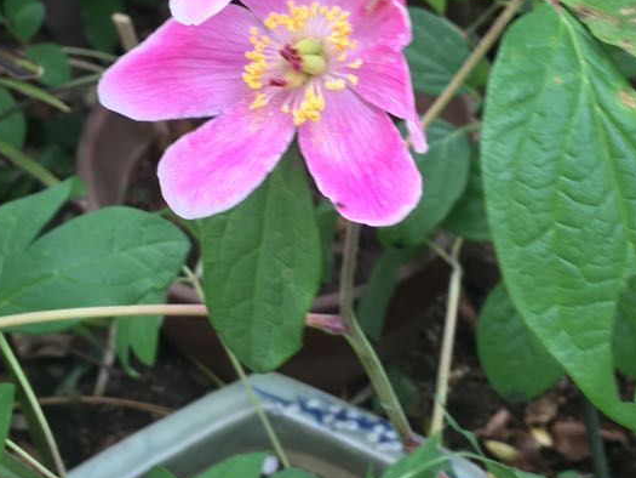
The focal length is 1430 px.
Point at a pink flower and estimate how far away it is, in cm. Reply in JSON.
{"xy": [279, 85], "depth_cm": 42.5}
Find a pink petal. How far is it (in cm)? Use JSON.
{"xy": [182, 70], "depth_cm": 42.0}
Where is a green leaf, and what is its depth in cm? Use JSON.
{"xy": [600, 218], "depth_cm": 35.8}
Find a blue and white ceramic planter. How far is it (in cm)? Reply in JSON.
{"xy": [318, 453], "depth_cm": 70.7}
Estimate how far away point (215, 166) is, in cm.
40.5
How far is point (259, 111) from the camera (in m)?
0.417
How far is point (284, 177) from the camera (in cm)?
40.4
